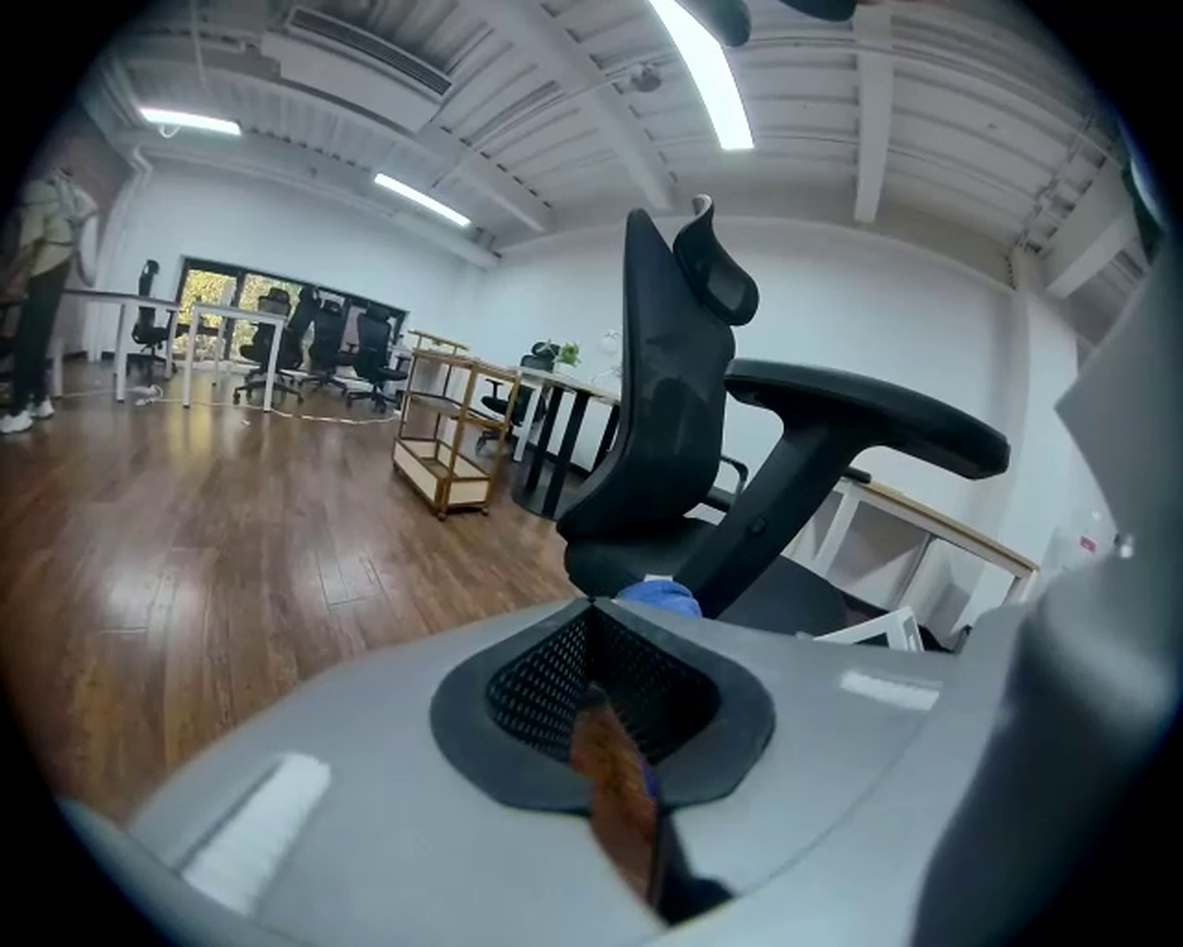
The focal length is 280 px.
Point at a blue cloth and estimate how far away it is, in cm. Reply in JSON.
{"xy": [657, 598], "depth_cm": 20.7}
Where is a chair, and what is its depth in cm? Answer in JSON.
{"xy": [675, 400], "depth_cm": 53.4}
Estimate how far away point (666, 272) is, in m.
0.464
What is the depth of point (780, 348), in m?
1.768
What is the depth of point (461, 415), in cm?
108.0
